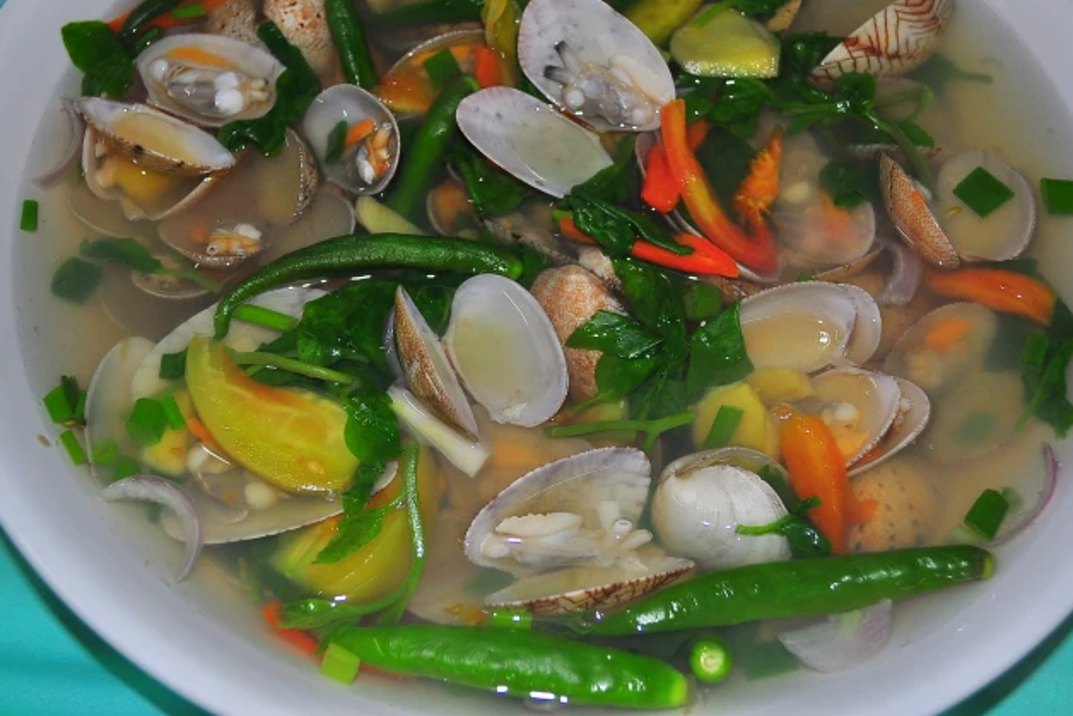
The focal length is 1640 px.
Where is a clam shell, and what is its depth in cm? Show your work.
Location: (154, 139)
Edges: (74, 106), (233, 166)
Apparent size = sqrt((233 - 74)^2 + (166 - 106)^2) = 170 px
Real size: about 3.9 cm
Depth = focal length * real size / apparent size = 1640 * 3.9 / 170 = 37.6 cm
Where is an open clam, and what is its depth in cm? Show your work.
Location: (573, 535)
Edges: (465, 554), (692, 563)
Apparent size = sqrt((692 - 465)^2 + (563 - 554)^2) = 227 px
Real size: about 4.9 cm
Depth = focal length * real size / apparent size = 1640 * 4.9 / 227 = 35.4 cm
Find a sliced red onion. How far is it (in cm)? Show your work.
Location: (841, 638)
Edges: (791, 653), (891, 624)
Apparent size = sqrt((891 - 791)^2 + (653 - 624)^2) = 104 px
Real size: about 2.2 cm
Depth = focal length * real size / apparent size = 1640 * 2.2 / 104 = 34.7 cm
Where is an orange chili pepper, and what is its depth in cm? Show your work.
Location: (708, 202)
Edges: (660, 110), (764, 272)
Apparent size = sqrt((764 - 660)^2 + (272 - 110)^2) = 193 px
Real size: about 4.5 cm
Depth = focal length * real size / apparent size = 1640 * 4.5 / 193 = 38.2 cm
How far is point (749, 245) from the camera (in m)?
0.385
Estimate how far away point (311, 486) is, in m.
0.356
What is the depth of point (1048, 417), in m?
0.370
